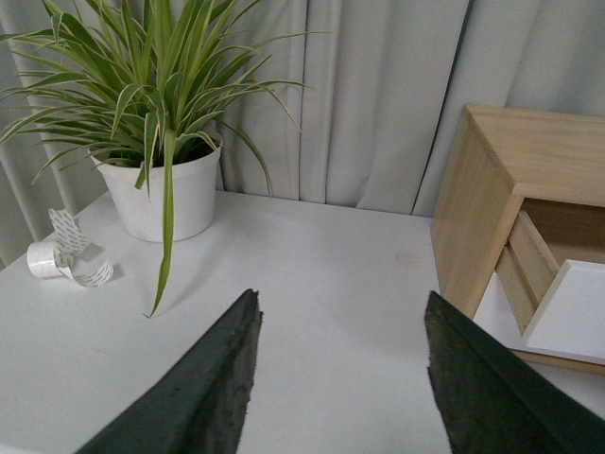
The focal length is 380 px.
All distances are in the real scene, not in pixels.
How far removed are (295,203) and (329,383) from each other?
372 millimetres

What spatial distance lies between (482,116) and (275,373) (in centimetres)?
39.9

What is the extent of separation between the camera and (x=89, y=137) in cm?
48.5

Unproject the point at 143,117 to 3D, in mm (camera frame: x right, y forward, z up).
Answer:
(-186, 439, 134)

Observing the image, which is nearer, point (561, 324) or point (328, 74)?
point (561, 324)

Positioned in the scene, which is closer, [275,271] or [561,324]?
[561,324]

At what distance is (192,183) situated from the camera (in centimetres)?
53.0

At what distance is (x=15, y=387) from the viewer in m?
0.369

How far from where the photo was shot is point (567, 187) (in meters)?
0.309

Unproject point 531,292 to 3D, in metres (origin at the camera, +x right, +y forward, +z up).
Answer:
(0.178, 0.291, -0.047)

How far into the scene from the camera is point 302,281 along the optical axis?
0.522m

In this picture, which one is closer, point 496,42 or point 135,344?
point 135,344

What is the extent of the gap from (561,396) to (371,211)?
63.4 centimetres

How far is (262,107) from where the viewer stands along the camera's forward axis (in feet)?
1.980

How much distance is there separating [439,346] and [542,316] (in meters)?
0.227

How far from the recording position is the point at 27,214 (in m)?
0.654

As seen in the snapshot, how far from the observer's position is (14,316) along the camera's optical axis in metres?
0.439

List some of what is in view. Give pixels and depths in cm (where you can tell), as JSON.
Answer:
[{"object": "cabinet", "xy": [482, 208], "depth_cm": 38.2}, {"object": "white table", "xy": [312, 265], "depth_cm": 55.3}, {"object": "potted spider plant", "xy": [161, 194]}]
